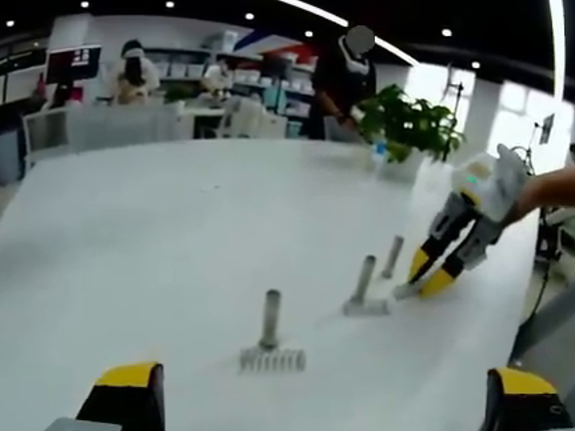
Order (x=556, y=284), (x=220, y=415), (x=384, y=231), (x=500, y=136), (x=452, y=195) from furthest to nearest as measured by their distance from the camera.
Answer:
(x=500, y=136), (x=556, y=284), (x=384, y=231), (x=452, y=195), (x=220, y=415)

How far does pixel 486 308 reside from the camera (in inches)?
11.50

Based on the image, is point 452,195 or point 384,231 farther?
point 384,231

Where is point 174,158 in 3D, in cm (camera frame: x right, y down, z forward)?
(-35.6, -18.0, 82.1)

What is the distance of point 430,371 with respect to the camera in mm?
204

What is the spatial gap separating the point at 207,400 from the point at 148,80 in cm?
242.6

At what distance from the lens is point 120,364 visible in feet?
0.59

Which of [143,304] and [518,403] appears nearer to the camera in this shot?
[518,403]

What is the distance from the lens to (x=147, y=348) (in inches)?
7.92

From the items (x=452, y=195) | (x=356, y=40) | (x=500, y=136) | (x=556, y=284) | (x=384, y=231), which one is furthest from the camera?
(x=500, y=136)

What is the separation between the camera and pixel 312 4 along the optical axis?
398.1 cm

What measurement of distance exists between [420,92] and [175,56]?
454.5 centimetres

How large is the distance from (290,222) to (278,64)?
4.18 m

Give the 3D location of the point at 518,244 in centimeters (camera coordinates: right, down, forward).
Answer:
(57.4, 6.3, 53.4)

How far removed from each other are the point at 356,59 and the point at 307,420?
1.79m

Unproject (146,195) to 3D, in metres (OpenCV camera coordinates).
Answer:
(-0.284, -0.044, 0.515)

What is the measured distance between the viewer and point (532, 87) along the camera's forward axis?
9.740ft

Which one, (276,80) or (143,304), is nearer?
(143,304)

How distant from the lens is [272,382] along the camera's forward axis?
0.629ft

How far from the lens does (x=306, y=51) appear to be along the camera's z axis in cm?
512.3

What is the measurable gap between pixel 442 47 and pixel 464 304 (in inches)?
207.99

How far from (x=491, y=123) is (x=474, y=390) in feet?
16.86

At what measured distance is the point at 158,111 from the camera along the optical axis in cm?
105.9
